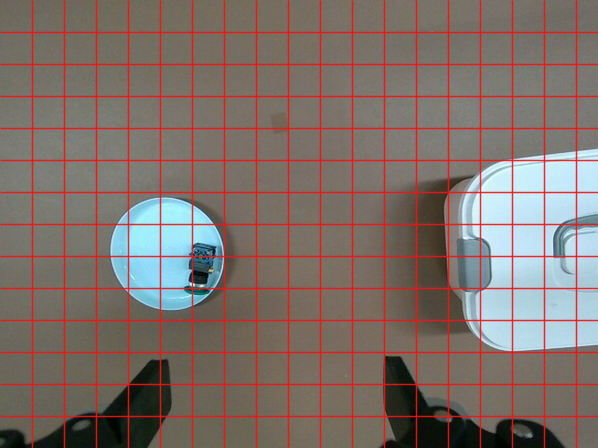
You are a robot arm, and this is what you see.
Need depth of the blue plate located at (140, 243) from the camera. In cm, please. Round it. 59 centimeters
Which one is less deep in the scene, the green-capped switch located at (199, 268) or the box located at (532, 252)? The box
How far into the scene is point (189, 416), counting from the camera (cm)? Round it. 63 centimeters
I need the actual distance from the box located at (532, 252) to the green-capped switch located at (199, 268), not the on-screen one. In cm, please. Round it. 46 centimeters
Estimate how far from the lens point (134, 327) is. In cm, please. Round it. 62 centimeters
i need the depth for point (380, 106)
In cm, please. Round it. 56 centimeters
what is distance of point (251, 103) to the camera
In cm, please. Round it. 56 centimeters
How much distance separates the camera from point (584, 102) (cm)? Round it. 55 centimeters
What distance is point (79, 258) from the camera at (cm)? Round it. 60 centimeters
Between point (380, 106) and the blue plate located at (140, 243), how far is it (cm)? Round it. 44 centimeters
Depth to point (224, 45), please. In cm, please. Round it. 55 centimeters
